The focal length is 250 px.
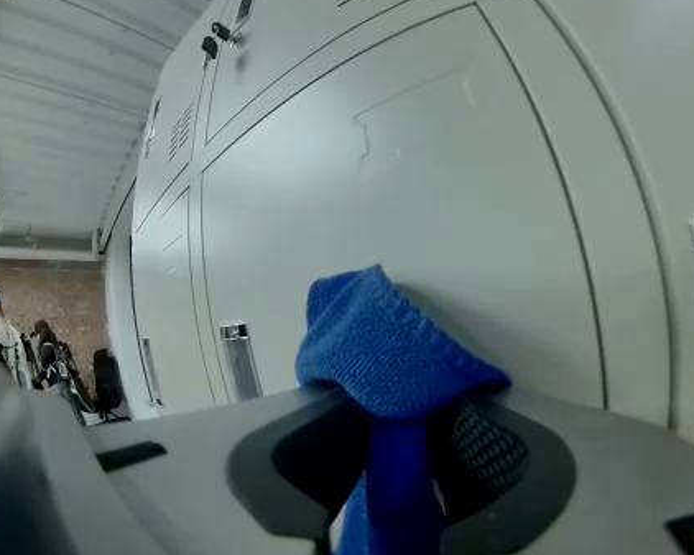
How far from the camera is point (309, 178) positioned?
0.14m

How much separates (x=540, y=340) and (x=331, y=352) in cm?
8.2

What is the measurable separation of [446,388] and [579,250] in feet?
0.24

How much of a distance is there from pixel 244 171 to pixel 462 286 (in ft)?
0.59

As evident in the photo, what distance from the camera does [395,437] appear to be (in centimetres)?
8.1

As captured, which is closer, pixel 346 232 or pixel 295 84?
pixel 346 232

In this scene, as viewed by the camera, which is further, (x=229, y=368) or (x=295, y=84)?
(x=229, y=368)

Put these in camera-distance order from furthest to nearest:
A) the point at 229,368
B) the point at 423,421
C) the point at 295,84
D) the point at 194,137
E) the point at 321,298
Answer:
the point at 194,137
the point at 229,368
the point at 295,84
the point at 321,298
the point at 423,421

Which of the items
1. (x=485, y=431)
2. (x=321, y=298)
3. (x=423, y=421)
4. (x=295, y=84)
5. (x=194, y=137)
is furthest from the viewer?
(x=194, y=137)

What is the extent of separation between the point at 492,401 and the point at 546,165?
93mm

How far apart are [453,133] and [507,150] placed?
26 millimetres

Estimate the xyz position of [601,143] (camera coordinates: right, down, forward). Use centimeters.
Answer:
(9.8, -5.3, 5.8)

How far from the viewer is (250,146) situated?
7.10 inches

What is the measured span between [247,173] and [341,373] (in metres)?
0.16

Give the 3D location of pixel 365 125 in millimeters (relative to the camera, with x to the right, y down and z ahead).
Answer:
(7, -82, 120)

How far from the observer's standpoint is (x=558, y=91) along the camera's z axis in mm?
64

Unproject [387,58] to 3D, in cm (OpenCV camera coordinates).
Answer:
(1.7, -12.5, 11.1)

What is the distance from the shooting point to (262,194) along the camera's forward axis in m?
0.17

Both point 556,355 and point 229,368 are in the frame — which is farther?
point 229,368

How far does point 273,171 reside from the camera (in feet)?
0.53

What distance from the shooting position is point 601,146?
58 mm

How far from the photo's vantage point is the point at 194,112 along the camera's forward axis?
0.26m

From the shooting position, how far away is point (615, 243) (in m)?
0.06
